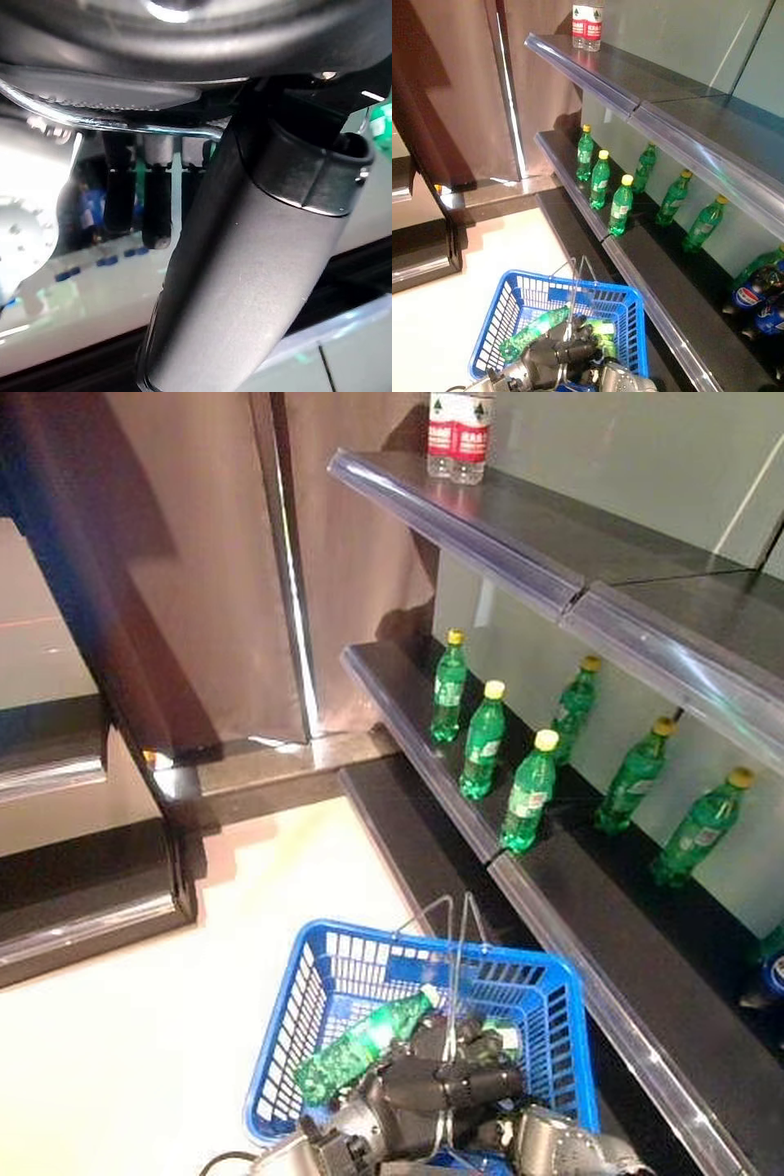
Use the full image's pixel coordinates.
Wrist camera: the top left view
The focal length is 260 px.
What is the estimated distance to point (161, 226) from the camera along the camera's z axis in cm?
16.2

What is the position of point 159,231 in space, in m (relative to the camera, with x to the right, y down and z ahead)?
(-0.022, 0.022, 0.162)

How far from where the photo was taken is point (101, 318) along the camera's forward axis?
597 millimetres

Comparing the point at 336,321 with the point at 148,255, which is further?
the point at 148,255

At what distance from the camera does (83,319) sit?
58.8 centimetres

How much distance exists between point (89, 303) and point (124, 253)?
0.441 feet

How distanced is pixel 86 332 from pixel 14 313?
0.158 m

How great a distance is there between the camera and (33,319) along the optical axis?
565 millimetres

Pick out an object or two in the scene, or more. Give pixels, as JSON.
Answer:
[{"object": "chrome handle wire", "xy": [152, 130]}]

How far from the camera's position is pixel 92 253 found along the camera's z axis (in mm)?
592

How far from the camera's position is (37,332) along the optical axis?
56.7cm

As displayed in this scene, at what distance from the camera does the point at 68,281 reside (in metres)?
0.582

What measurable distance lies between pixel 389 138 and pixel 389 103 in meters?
0.070

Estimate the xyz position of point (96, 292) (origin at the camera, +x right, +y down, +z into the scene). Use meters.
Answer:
(-0.224, 0.218, 0.596)

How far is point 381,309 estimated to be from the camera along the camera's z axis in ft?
1.473

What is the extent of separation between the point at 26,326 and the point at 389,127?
33.09 inches
